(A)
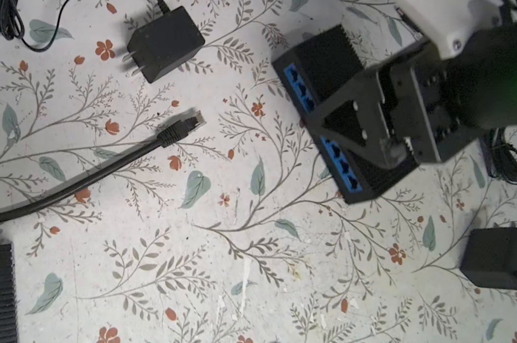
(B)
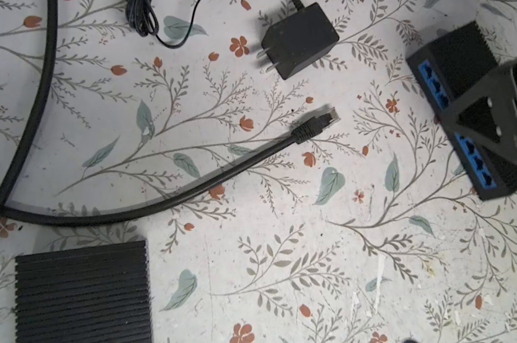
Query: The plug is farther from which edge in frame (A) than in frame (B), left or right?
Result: right
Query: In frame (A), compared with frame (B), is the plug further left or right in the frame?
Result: left
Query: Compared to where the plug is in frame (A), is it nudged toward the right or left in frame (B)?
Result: right
